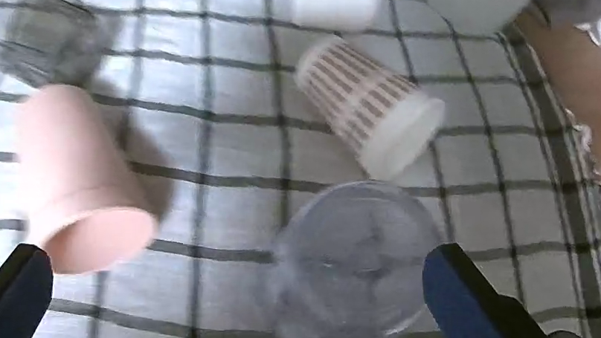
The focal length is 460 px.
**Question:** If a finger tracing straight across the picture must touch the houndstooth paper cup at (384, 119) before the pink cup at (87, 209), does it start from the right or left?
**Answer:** right

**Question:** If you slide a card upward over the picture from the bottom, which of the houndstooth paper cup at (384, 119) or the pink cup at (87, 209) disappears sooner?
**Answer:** the pink cup

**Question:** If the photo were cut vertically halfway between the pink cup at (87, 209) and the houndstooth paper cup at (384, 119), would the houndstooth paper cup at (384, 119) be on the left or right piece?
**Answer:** right

